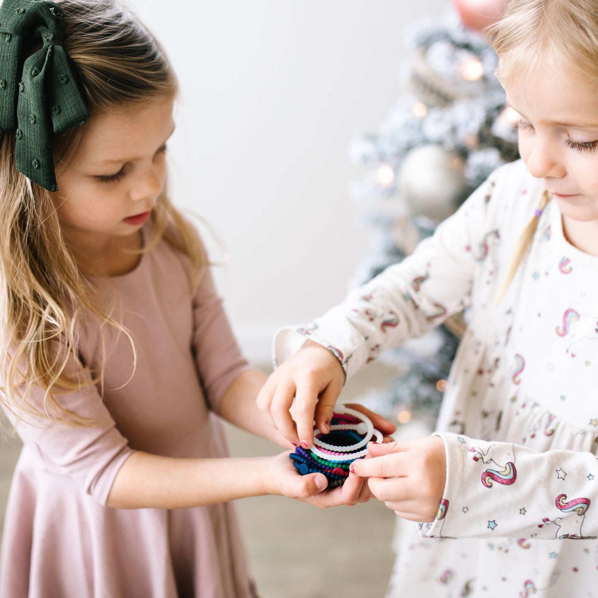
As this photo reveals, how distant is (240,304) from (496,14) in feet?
5.21

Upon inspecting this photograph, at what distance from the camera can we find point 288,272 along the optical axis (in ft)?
7.93

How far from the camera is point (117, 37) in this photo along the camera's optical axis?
724 millimetres

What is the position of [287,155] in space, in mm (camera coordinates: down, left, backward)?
(-550, 43, -2211)

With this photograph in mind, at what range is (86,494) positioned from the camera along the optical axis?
0.85 metres

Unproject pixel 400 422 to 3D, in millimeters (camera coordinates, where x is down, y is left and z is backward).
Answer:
(413, -339, -1939)

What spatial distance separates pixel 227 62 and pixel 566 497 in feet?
6.12

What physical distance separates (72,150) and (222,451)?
0.59m

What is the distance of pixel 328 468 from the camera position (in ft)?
2.38

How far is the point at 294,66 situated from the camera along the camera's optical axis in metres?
2.09

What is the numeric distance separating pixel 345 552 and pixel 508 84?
1283 millimetres

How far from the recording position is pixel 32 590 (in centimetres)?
86

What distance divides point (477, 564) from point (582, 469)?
0.38 metres

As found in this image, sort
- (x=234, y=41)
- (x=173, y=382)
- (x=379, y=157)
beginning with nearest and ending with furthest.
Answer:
(x=173, y=382) → (x=379, y=157) → (x=234, y=41)

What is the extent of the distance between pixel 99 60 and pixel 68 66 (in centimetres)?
5

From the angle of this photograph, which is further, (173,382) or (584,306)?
(173,382)

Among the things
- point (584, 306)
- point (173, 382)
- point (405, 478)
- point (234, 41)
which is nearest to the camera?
point (405, 478)

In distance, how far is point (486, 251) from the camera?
0.89 m

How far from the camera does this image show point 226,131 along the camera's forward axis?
7.10ft

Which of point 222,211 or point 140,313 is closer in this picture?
point 140,313

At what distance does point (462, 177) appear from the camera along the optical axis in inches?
49.9

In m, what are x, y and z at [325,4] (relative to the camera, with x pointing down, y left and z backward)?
(-1.02, -0.09, -2.01)

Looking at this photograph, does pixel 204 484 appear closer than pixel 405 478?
No
